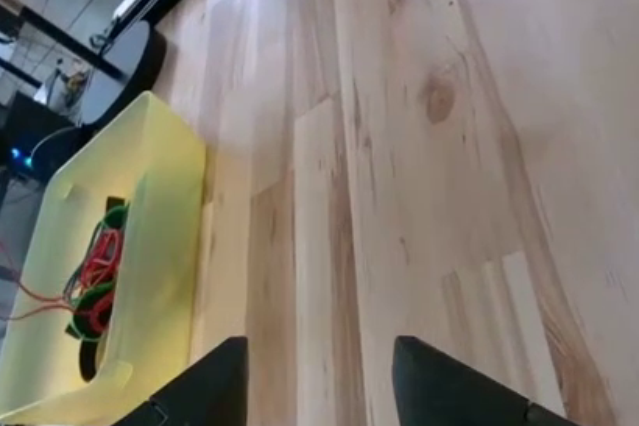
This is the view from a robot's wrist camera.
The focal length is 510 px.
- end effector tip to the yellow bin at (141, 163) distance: 321 millimeters
